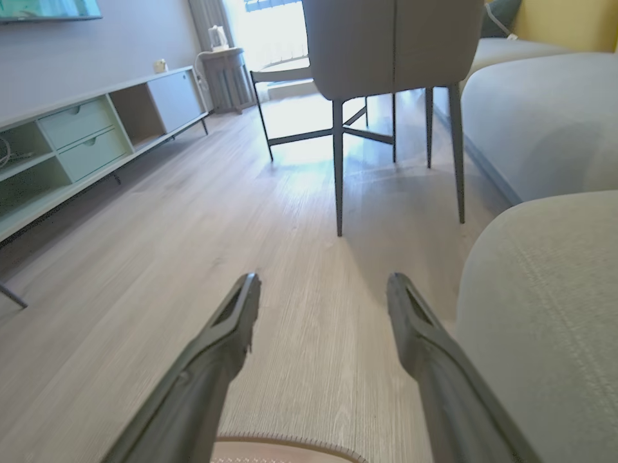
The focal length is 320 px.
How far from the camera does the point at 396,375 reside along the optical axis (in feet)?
1.92

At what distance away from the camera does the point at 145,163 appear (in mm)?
2338

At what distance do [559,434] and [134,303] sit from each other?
40.07 inches

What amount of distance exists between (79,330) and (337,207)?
2.710ft

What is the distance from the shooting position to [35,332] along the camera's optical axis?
3.078ft

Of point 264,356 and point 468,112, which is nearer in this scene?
point 264,356

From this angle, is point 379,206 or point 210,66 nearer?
point 379,206

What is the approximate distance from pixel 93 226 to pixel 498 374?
5.701ft

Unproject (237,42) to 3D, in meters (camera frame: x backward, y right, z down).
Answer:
(-3.391, -0.763, -2.039)

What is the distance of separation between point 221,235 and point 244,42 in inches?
120.55

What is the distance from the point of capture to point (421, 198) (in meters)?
1.13

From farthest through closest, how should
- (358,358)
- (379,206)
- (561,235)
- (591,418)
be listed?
(379,206)
(358,358)
(561,235)
(591,418)

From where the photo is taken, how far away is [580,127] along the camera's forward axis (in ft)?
1.95

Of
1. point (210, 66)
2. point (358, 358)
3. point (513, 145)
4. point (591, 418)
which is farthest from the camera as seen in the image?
point (210, 66)

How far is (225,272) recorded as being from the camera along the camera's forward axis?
0.99 meters

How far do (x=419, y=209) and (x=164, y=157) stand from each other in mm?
2004

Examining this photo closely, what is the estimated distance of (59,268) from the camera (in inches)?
49.16

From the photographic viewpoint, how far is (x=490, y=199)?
1.03m

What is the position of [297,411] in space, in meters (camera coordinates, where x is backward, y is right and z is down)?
(-0.571, -0.021, 0.326)

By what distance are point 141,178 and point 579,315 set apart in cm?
225.3

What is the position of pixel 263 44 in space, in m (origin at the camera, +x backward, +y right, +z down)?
(-3.451, -0.496, -2.049)

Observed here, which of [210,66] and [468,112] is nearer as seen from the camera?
[468,112]

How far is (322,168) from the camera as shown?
1.57m
